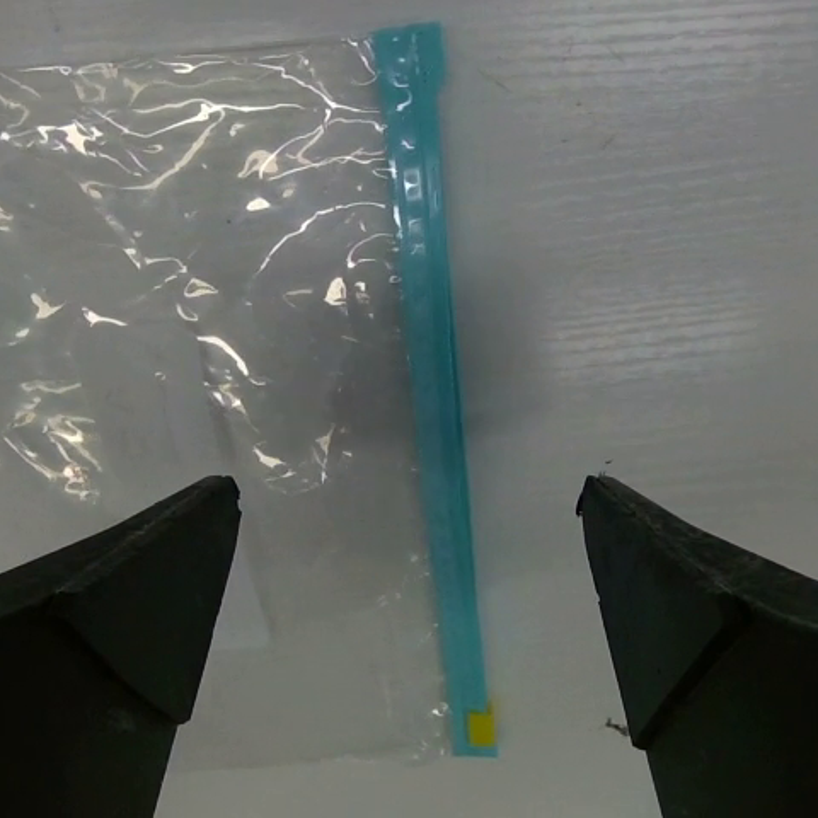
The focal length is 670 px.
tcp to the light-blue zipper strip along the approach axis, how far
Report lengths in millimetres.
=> 77
